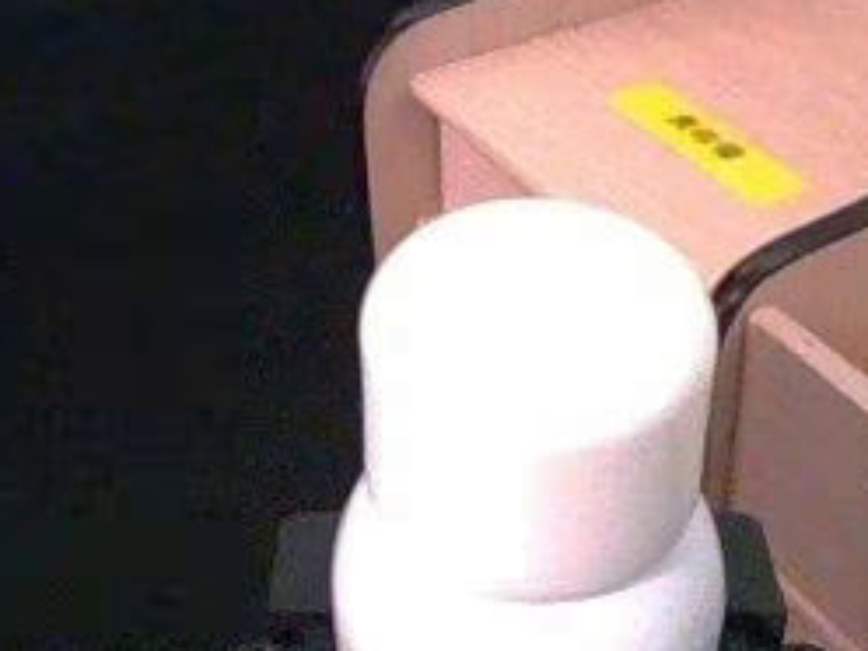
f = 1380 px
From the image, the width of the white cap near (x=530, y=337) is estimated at 3.1 cm.
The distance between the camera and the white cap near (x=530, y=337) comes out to 12.2 cm.
